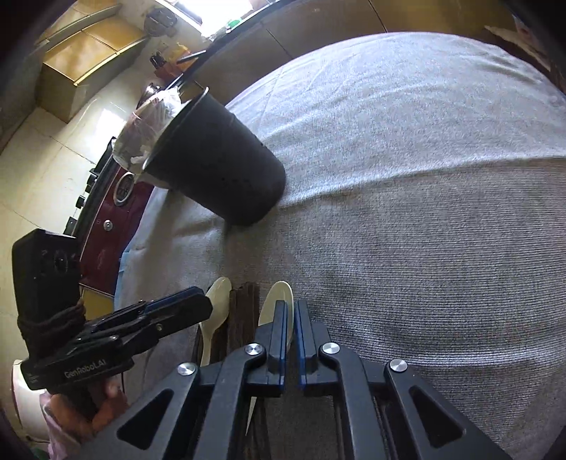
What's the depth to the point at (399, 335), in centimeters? Roughly 9.2 cm from the viewpoint.
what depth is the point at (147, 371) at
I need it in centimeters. It's 21.8 cm away.
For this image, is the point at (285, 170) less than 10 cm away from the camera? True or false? false
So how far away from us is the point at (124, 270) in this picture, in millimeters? I'd estimate 401 mm.
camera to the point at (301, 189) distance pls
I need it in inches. About 6.6 in from the camera.
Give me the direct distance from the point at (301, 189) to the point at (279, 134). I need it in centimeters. Roughly 9.8 cm.
